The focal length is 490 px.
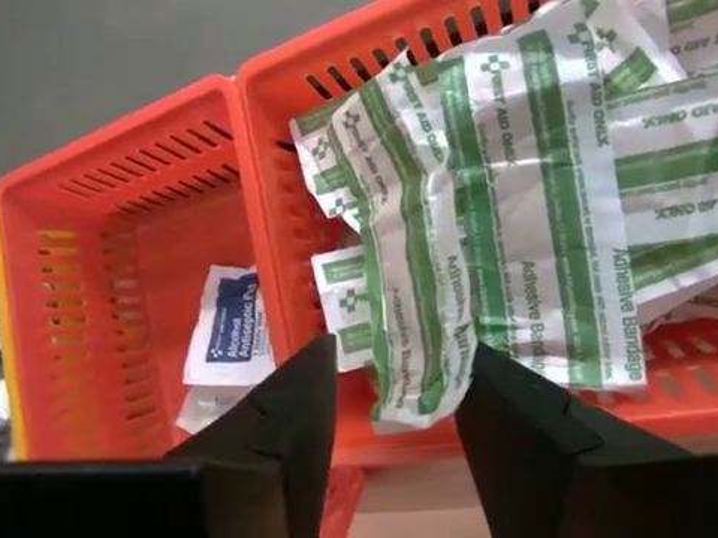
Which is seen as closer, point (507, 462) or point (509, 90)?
point (507, 462)

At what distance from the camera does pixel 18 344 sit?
0.168 metres

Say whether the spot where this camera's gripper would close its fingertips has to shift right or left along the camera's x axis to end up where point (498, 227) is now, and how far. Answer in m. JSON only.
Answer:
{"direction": "right", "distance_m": 0.025}

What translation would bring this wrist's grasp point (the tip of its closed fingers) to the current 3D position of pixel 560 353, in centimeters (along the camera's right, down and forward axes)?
(3.9, 0.1, 0.5)

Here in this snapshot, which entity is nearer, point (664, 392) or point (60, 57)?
point (664, 392)

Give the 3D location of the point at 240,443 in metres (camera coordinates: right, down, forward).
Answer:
(-0.015, 0.022, 0.060)

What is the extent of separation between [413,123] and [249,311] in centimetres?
9.7

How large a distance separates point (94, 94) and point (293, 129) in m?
1.434

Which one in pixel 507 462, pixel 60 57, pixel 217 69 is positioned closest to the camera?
pixel 507 462

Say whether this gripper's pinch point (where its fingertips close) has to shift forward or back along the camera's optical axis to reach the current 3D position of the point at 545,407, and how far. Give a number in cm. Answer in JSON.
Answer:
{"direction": "back", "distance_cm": 3.8}

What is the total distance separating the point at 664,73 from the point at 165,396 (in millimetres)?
208

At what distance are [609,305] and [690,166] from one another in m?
0.033

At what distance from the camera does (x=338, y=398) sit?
0.134 metres

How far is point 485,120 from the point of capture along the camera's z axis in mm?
114

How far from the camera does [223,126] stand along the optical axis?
0.156 meters

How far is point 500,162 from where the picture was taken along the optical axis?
0.378 ft

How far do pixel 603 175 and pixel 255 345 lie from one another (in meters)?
0.125

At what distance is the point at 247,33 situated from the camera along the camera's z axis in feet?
3.758

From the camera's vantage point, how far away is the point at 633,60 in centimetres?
10.5

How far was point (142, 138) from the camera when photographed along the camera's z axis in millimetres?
156

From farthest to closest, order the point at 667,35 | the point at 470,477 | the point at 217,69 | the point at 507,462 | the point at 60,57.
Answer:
the point at 60,57 → the point at 217,69 → the point at 470,477 → the point at 667,35 → the point at 507,462

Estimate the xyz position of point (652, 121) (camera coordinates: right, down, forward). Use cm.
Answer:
(6.2, -3.1, 10.3)

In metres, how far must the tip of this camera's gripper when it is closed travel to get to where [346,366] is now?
0.025

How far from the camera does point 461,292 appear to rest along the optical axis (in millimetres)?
118

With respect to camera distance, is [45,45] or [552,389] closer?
[552,389]

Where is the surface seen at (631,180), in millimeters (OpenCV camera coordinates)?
(59, -19, 106)
